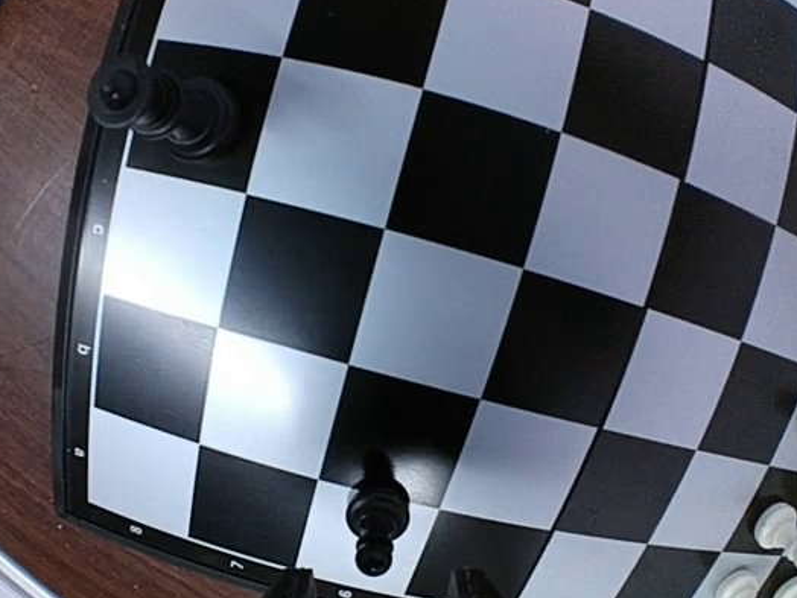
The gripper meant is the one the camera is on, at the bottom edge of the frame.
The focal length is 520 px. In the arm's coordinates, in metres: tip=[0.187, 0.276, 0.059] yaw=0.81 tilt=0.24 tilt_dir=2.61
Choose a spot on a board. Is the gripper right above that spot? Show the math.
Board: at (514, 242)
Going straight down, the gripper lands at: (385, 538)
Offset right in the picture ≈ 0.028 m
Offset up in the picture ≈ 0.067 m
Picture right, in the arm's axes = (cos(yaw), sin(yaw)) = (cos(0.81), sin(0.81)) = (0.689, 0.724)
Picture up, in the arm's axes = (-sin(yaw), cos(yaw)) = (-0.724, 0.689)
Move = offset right × picture right + offset up × picture up = 0.028 × (0.689, 0.724) + 0.067 × (-0.724, 0.689) = (-0.029, 0.066) m
Goal = tip + move = (0.187, 0.276) + (-0.029, 0.066) = (0.158, 0.342) m
Length of the move = √((-0.029)² + 0.066²) = 0.072 m
Lined up (within 0.02 m)? 0.072 ≥ 0.02, so no
